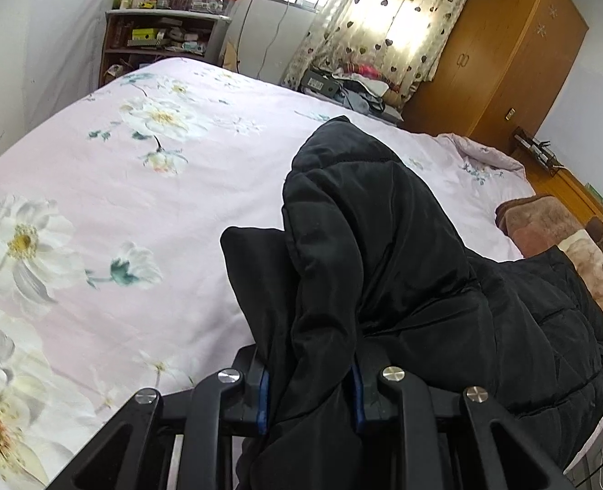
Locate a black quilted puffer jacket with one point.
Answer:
(405, 253)

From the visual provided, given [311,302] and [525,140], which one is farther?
[525,140]

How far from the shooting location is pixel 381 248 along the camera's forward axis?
0.108 metres

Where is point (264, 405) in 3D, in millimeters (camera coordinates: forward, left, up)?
(71, 11, -46)

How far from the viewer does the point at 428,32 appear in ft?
4.543

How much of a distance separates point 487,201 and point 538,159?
1.999ft

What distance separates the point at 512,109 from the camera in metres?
1.135

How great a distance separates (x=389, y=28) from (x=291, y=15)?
687 mm

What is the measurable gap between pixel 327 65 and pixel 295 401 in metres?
1.999

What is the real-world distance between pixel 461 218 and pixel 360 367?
2.570 ft

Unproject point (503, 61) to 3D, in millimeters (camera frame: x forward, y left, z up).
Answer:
(976, -1092, 1008)

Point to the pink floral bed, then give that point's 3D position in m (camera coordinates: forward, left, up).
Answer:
(131, 217), at (0.301, 0.212, 0.035)

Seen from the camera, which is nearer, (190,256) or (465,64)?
(190,256)

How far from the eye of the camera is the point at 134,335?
0.217 metres

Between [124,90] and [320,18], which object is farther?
[320,18]

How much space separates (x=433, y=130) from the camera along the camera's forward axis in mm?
1571

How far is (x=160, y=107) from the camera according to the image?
1.640 feet

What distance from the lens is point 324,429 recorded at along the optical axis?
6.8cm

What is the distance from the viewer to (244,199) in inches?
16.58
